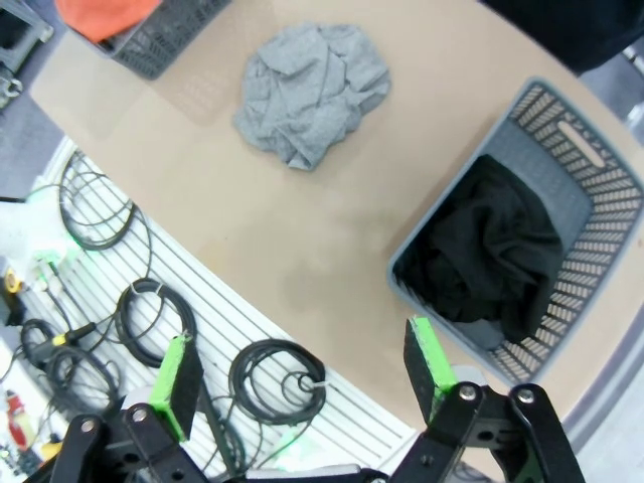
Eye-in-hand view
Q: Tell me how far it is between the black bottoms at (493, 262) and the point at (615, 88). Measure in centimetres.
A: 168.4 centimetres.
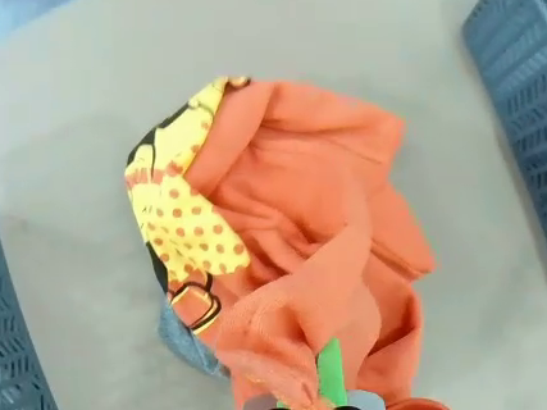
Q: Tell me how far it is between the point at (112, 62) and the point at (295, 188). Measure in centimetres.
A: 21.0 centimetres.
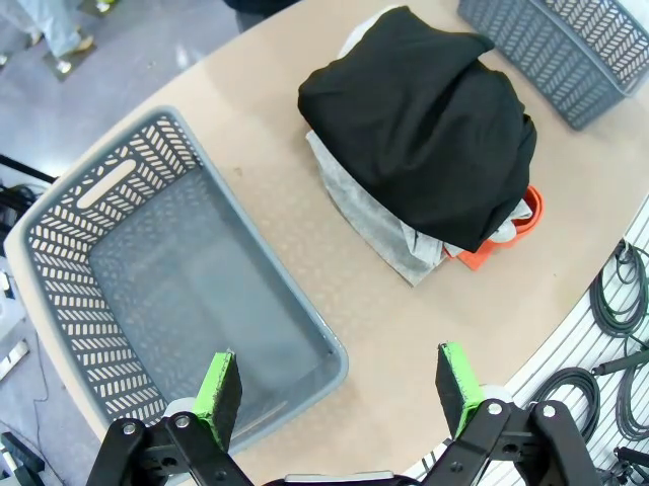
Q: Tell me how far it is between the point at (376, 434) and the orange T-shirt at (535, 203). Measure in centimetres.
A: 31.0 centimetres.
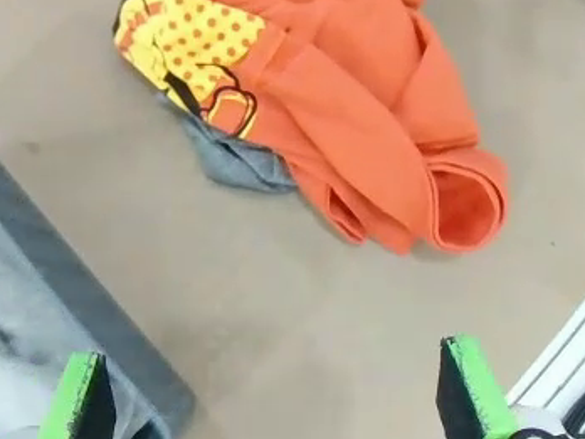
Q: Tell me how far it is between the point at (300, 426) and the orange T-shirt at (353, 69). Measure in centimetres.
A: 26.0 centimetres.
